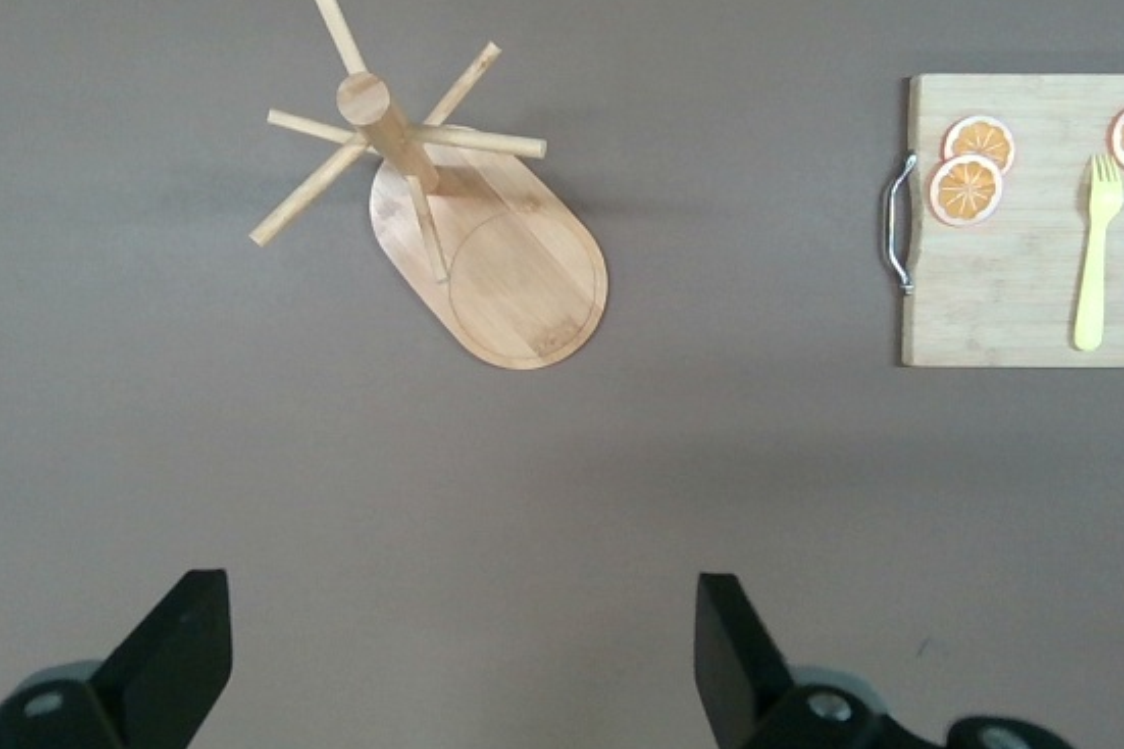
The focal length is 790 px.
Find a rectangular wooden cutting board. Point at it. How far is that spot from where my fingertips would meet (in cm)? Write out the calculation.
Where the fingertips would meet: at (462, 620), depth: about 16.4 cm
Rectangular wooden cutting board: at (992, 303), depth: about 64.3 cm
Forward = object depth - fingertip depth = 64.3 - 16.4 = 47.9 cm
Right of the fingertips: about 40.4 cm
Down from the fingertips: about -7.7 cm
Total distance = sqrt(forward^2 + right^2 + down^2) = sqrt(47.9^2 + 40.4^2 + (-7.7)^2) = 63.1 cm
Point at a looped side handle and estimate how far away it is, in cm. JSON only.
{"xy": [910, 160], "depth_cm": 64.0}
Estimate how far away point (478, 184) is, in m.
0.637
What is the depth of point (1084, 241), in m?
0.642
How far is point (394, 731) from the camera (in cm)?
67.2
